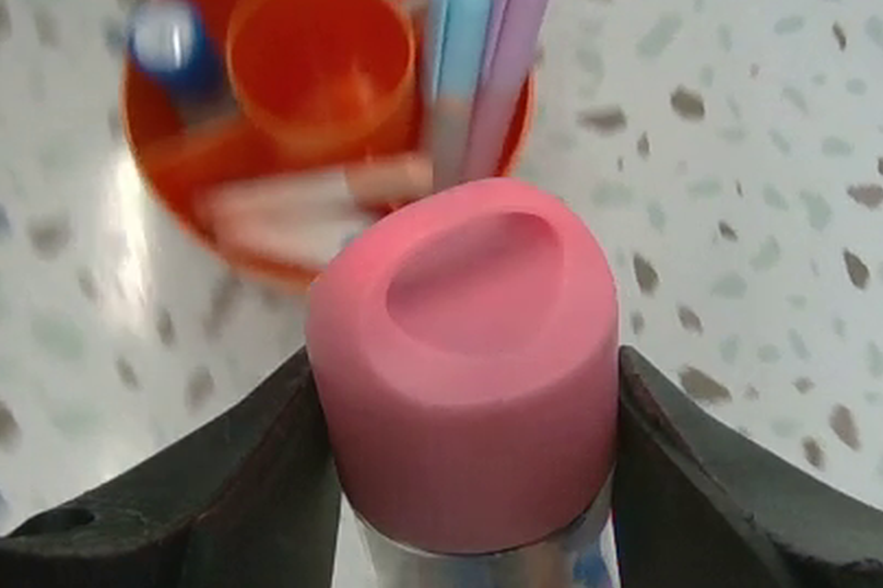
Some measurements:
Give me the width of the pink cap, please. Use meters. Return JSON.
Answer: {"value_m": 0.038}
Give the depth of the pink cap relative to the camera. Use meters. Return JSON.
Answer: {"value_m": 0.107}
